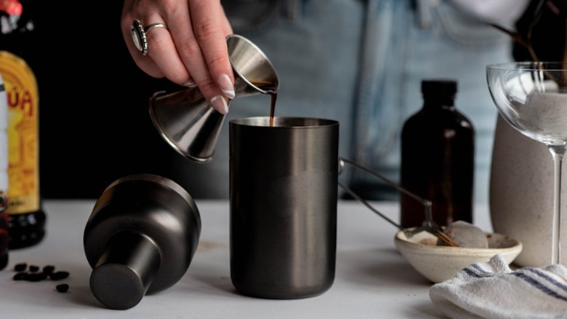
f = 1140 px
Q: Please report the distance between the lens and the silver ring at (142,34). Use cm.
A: Seen from the camera, the silver ring at (142,34) lies at a depth of 98.9 centimetres.
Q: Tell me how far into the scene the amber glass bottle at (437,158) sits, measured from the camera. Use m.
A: The depth of the amber glass bottle at (437,158) is 1.106 metres.
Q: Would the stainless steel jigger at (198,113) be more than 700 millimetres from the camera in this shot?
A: yes
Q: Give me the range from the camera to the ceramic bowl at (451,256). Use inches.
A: Along the camera's viewing axis, the ceramic bowl at (451,256) is 37.3 inches out.
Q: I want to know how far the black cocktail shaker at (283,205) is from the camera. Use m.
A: Along the camera's viewing axis, the black cocktail shaker at (283,205) is 0.906 metres out.
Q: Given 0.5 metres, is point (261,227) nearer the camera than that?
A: no
